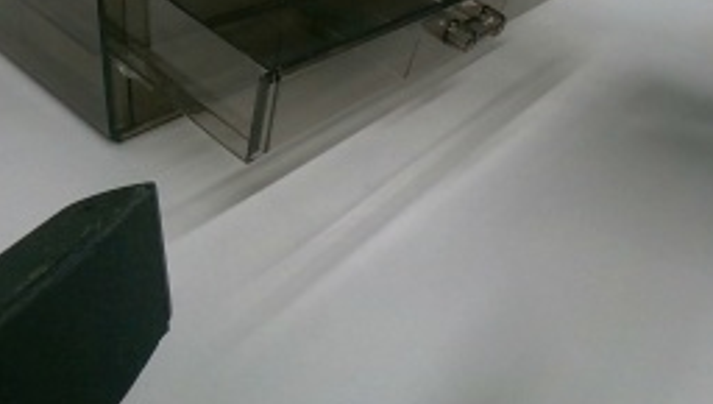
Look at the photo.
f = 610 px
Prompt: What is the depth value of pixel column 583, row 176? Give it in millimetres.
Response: 265 millimetres

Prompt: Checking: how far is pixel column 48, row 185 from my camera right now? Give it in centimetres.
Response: 21 centimetres

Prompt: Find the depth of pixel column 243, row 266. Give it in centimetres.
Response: 20 centimetres

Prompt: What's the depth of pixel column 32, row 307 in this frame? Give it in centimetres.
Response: 7 centimetres

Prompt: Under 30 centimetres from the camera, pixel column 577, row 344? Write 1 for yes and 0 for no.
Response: 1

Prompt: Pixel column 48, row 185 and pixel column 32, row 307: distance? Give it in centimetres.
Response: 16 centimetres

